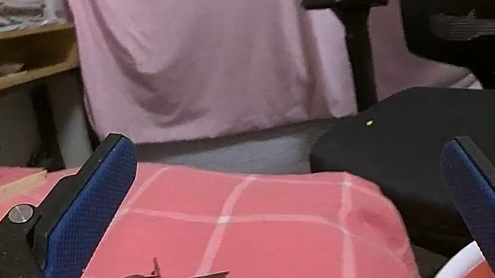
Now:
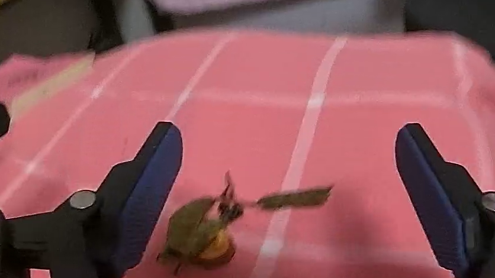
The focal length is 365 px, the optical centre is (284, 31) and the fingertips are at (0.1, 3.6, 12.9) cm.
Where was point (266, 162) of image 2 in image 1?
[184, 258]
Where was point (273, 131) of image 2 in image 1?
[190, 237]
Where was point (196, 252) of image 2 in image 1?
out of view
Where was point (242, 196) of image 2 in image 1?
out of view
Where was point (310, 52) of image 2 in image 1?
[224, 185]
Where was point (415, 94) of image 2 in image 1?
[303, 215]
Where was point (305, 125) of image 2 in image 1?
[215, 235]
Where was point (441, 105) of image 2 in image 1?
[324, 223]
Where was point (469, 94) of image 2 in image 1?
[349, 215]
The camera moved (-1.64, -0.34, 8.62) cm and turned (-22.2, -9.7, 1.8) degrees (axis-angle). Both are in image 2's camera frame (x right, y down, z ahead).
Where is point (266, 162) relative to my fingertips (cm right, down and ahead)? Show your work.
In image 1: (184, 258)
Lens distortion: too large to triangulate
Depth by eye ≈ 19.9 cm
Right of the camera ≈ -1.0 cm
Down from the camera ≈ 7.5 cm
Offset = (right, down, depth) - fingertips = (-1.0, 7.5, 19.9) - (0.1, 3.6, 12.9) = (-1.1, 3.9, 7.0) cm
Is that point where the fingertips would close? no
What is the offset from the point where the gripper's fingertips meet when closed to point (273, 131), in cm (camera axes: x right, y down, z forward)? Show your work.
In image 1: (190, 237)
Lens distortion: too large to triangulate
Depth by eye ≈ 22.0 cm
Right of the camera ≈ -0.7 cm
Down from the camera ≈ 6.2 cm
Offset = (right, down, depth) - fingertips = (-0.7, 6.2, 22.0) - (0.1, 3.6, 12.9) = (-0.8, 2.6, 9.1) cm
Is that point where the fingertips would close? no
